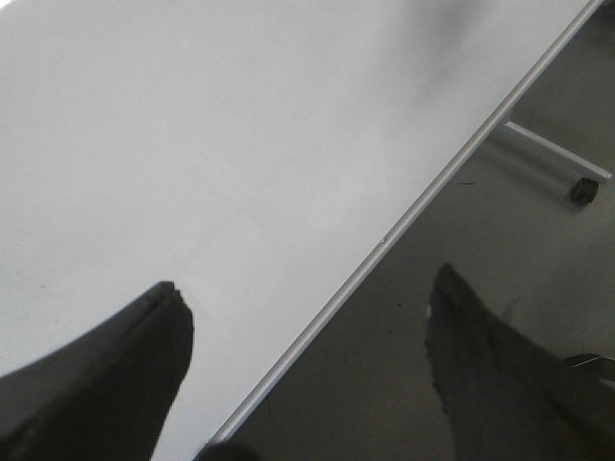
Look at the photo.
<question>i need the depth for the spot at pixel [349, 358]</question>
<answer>110.7cm</answer>
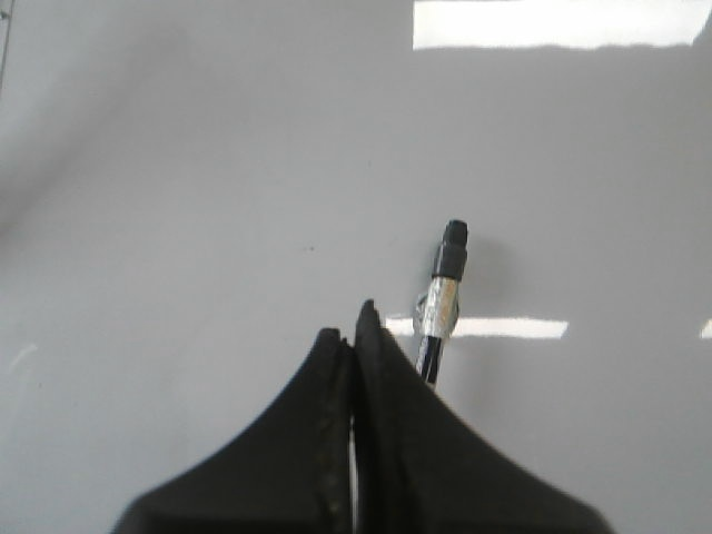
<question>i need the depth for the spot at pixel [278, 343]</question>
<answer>36.7cm</answer>
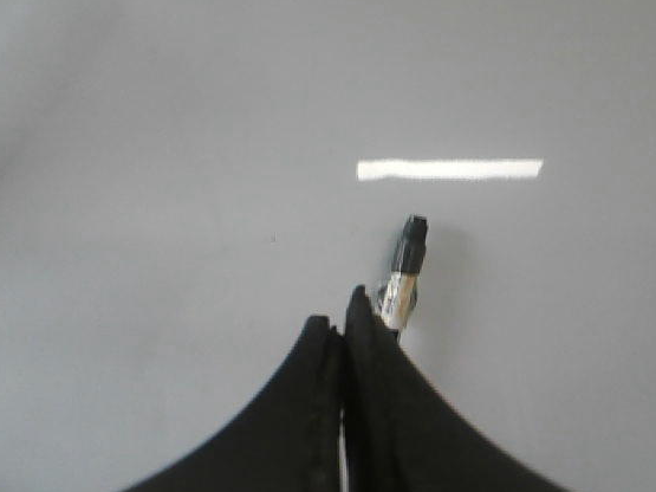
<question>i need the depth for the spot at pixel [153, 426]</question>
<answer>41.7cm</answer>
